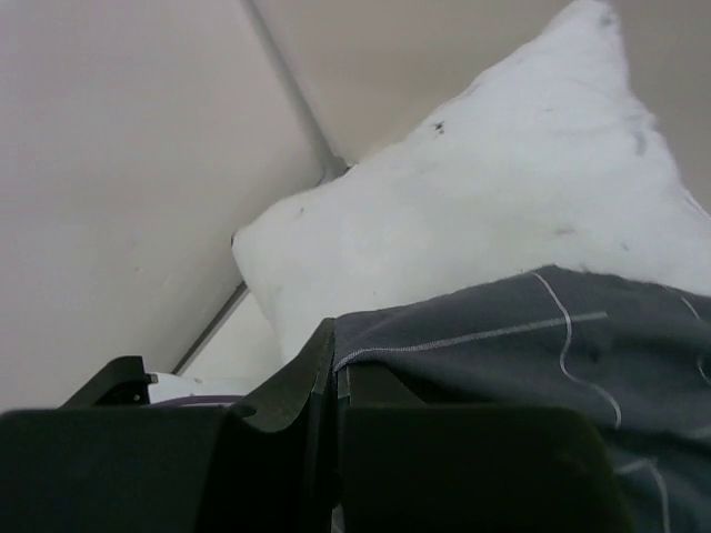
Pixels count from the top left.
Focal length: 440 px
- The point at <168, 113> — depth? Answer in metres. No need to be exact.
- 0.73m
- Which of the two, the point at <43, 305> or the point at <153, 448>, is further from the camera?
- the point at <43, 305>
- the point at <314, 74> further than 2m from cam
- no
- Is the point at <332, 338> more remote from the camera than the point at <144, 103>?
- no
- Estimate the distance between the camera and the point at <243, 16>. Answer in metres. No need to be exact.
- 0.77m
